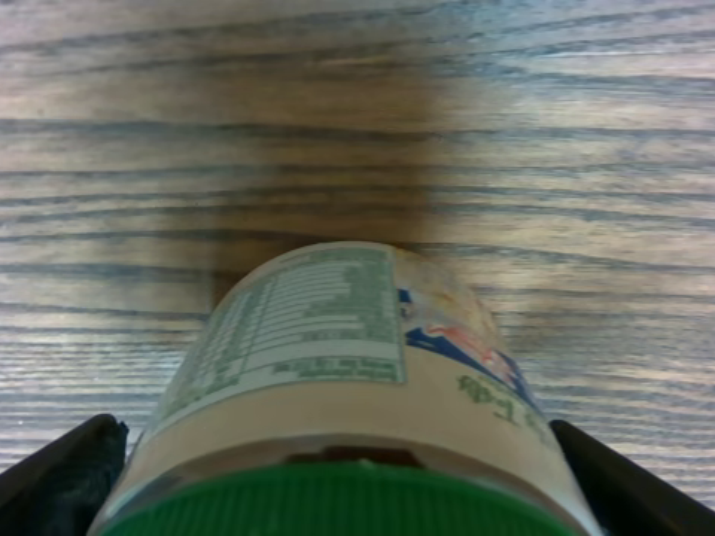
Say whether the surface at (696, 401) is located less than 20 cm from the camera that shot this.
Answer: yep
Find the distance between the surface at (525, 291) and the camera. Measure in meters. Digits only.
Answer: 0.106
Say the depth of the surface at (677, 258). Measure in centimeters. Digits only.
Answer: 10.3
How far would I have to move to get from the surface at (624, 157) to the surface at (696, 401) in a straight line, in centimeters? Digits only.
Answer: 6.5
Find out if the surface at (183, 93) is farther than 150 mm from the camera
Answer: nope
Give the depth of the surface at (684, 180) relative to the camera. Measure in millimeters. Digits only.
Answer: 96
